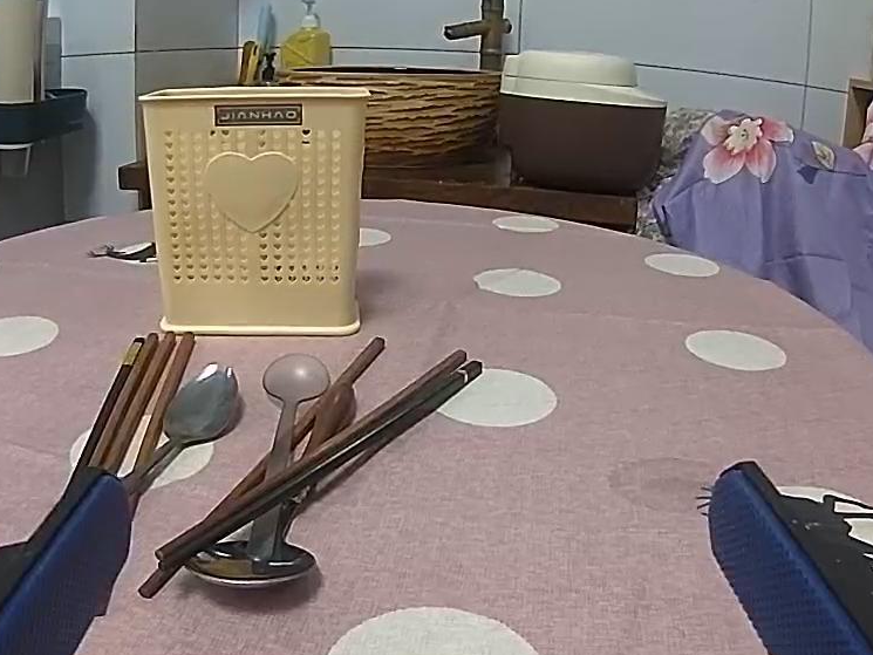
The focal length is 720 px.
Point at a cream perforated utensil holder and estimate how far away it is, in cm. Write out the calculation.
Location: (256, 172)
Opposite edges: (154, 210), (359, 210)
Span in pixels = 359 - 154 = 205 px
True span ~ 12.9 cm
Depth = focal length * true span / span in pixels = 720 * 12.9 / 205 = 45.3 cm
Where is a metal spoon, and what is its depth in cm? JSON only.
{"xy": [204, 410], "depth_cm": 33.5}
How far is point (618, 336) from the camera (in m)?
0.478
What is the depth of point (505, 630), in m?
0.221
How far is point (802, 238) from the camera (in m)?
0.846
